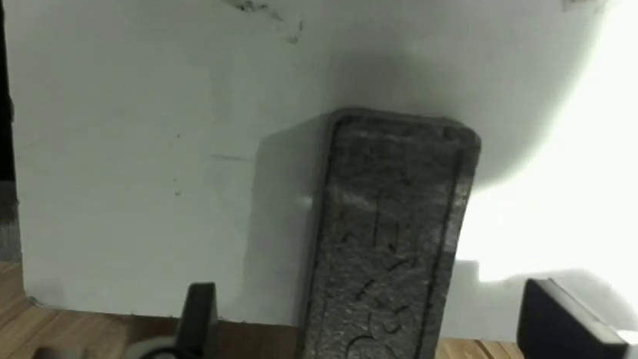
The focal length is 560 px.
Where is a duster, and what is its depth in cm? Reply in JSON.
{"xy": [390, 265], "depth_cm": 21.8}
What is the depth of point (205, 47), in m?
0.223
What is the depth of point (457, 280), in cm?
23.1
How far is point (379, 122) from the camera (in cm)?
20.8
